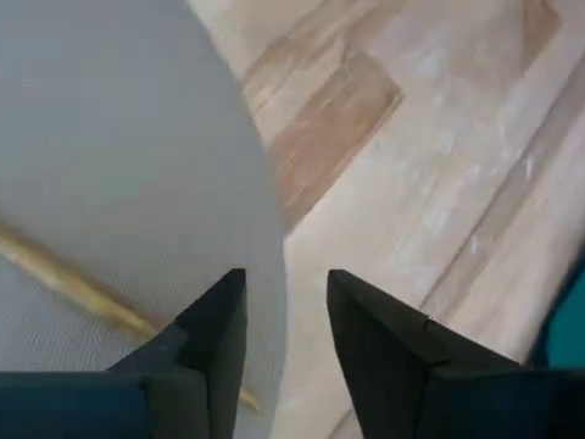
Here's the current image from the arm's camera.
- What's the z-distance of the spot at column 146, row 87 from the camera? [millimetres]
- ~162mm
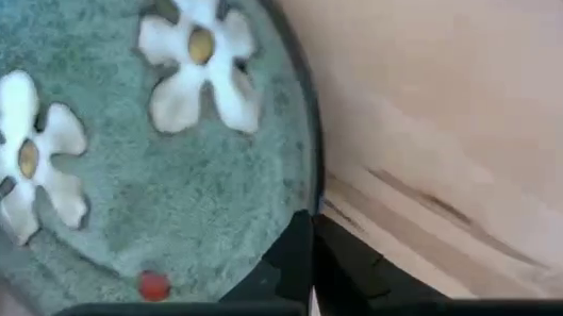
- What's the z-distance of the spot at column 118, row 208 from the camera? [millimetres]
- ~183mm
